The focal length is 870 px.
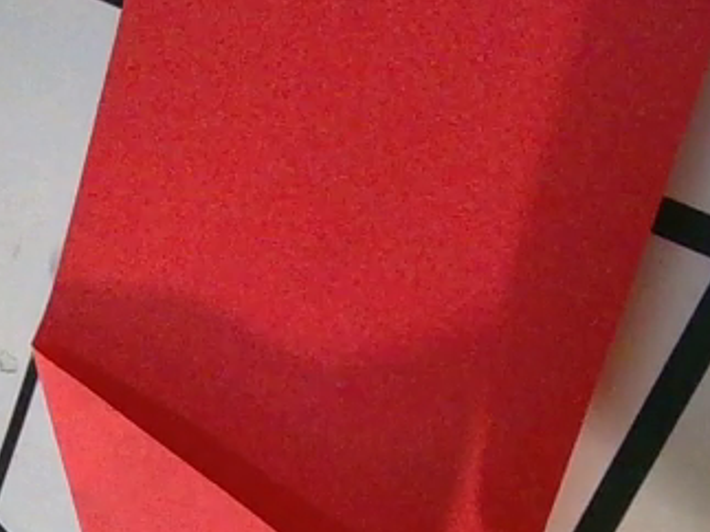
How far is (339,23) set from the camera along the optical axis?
120 millimetres

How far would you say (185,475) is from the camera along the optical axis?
0.13 m

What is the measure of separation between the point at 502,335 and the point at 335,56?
4.5cm

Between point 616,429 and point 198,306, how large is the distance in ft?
0.21

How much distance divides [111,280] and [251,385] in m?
0.04

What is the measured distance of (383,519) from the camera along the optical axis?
0.11 meters

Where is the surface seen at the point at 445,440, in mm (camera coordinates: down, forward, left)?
(21, 105, -11)

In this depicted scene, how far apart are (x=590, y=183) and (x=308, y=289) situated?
4.0cm

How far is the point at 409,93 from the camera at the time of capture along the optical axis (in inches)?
4.43

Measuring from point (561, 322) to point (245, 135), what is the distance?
5.5 cm

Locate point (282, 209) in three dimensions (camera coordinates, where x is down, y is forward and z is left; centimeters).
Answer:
(-0.8, 12.3, 1.0)

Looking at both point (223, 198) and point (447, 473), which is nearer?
point (447, 473)

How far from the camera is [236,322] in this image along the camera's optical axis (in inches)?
4.98

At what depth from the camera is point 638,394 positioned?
0.10 metres

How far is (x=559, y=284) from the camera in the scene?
3.90 inches

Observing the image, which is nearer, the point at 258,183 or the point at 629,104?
the point at 629,104

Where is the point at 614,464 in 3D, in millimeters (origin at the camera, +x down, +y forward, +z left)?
(22, 95, -28)

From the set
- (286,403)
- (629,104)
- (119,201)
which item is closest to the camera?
(629,104)

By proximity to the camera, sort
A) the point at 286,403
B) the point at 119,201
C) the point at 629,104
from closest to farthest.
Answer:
1. the point at 629,104
2. the point at 286,403
3. the point at 119,201

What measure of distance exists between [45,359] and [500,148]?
0.09 metres

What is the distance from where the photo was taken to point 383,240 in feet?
0.37

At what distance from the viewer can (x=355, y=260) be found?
0.12 m

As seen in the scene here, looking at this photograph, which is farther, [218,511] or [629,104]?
[218,511]
